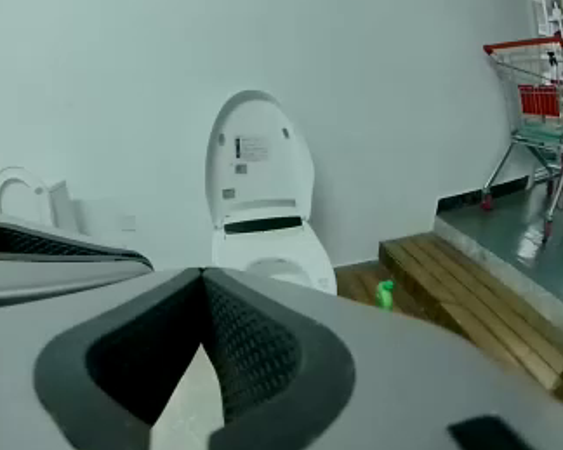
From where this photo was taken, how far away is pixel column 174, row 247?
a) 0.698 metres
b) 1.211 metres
b
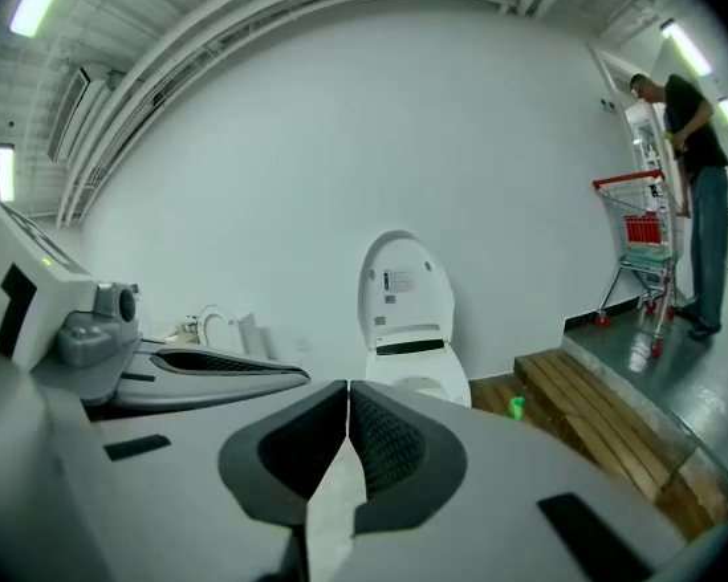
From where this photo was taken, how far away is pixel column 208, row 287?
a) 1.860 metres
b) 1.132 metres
b
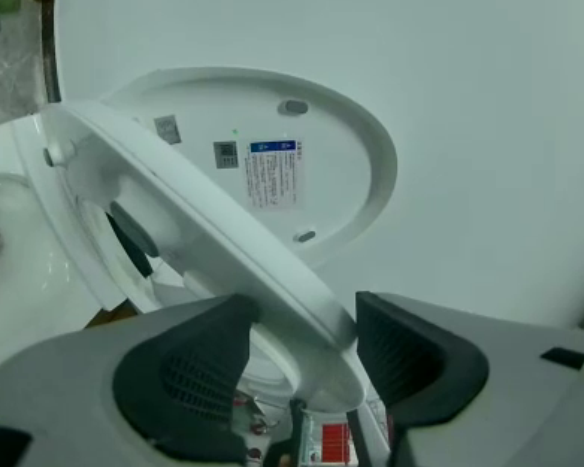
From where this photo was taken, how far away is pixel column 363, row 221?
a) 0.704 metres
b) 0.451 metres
b
